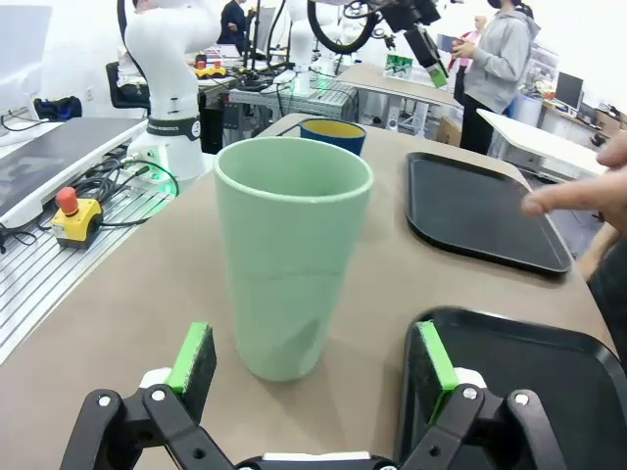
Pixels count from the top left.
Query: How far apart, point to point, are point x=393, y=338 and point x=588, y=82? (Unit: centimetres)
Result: 521.9
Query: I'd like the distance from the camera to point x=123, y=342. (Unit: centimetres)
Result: 25.9
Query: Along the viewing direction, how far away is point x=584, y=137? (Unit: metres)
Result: 3.224
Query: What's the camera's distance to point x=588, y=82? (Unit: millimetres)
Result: 3353
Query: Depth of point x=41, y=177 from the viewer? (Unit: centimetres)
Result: 62.6
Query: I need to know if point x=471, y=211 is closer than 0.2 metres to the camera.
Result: No
